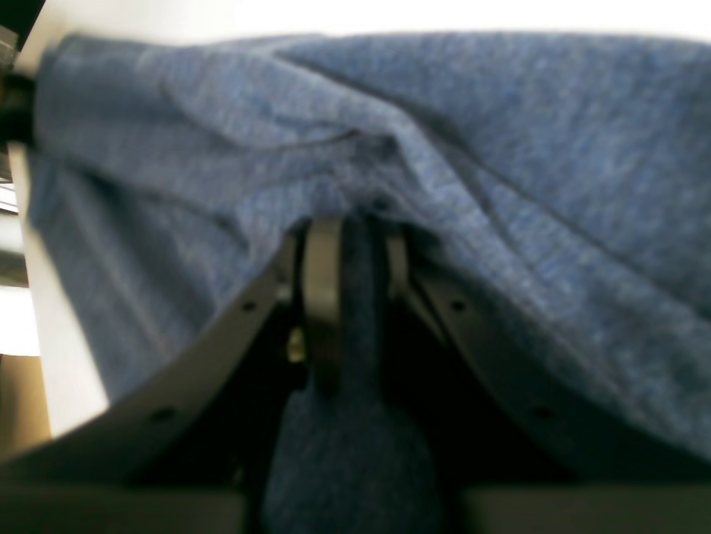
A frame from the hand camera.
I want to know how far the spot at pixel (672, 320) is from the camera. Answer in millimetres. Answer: 79 millimetres
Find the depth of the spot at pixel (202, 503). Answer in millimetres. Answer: 38 millimetres
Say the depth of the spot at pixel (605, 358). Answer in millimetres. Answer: 83 millimetres
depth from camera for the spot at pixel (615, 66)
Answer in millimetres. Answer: 90 millimetres
